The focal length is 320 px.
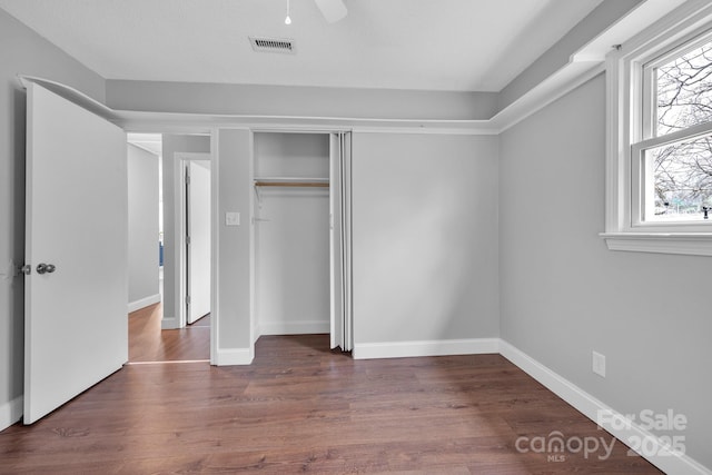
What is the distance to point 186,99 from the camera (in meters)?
2.78

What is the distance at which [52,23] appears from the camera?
204 cm

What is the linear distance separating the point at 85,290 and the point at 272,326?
175 centimetres

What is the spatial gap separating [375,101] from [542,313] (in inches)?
88.9

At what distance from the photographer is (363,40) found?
7.27 feet

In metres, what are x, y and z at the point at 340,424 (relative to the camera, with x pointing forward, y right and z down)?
(1.89, -0.09, 1.11)

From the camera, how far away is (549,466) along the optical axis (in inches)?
61.1

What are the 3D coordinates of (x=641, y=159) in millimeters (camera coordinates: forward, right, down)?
(1684, 1513, -413)

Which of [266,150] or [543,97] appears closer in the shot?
[543,97]

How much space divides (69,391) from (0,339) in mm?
555

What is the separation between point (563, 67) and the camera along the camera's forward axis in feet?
6.33

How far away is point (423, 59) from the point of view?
8.07 ft

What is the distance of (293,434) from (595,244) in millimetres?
2112

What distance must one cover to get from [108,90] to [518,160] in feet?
11.7

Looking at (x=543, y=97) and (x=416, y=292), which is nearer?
(x=543, y=97)

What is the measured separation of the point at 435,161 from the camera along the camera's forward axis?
2.96 m

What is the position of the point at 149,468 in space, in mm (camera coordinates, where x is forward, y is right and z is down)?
(1545, -1004, 1126)

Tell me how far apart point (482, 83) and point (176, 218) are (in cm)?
364

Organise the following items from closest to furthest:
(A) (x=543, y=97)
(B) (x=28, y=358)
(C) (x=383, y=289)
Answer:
(B) (x=28, y=358) → (A) (x=543, y=97) → (C) (x=383, y=289)

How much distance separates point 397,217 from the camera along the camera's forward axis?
2.93m

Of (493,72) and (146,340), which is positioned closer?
(493,72)

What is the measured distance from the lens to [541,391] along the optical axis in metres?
2.27

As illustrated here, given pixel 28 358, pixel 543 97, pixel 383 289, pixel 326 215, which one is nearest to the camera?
pixel 28 358
